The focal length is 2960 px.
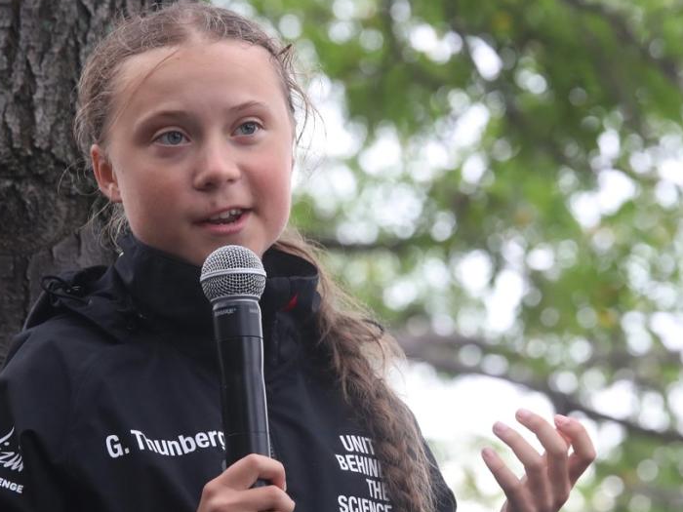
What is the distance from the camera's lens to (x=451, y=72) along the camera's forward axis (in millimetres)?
14540

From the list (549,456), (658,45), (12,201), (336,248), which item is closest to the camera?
(549,456)

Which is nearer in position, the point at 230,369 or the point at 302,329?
the point at 230,369

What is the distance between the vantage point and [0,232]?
5.96m

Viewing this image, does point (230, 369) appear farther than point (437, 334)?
No

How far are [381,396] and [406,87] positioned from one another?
9.86m

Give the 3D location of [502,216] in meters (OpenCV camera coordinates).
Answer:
(0.91, -0.23, 16.75)

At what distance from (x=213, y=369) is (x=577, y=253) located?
43.4ft

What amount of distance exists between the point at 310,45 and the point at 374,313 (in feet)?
33.7

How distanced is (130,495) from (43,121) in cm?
191

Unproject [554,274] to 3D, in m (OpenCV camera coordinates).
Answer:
(1.33, 0.12, 18.43)

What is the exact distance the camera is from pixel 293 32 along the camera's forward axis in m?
16.4

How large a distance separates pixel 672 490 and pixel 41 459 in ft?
67.4

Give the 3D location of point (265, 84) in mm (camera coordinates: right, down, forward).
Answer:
(-123, -280, 4830)

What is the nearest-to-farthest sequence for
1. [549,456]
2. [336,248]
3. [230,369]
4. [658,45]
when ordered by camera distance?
[230,369]
[549,456]
[658,45]
[336,248]

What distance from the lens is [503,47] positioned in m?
14.0

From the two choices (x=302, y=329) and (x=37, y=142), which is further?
(x=37, y=142)

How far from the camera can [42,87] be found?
20.0 feet

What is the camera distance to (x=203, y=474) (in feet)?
14.3

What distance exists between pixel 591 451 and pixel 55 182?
1.87 meters

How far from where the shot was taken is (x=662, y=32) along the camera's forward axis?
1433 cm

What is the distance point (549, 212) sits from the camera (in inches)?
619

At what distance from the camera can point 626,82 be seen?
13.9 meters
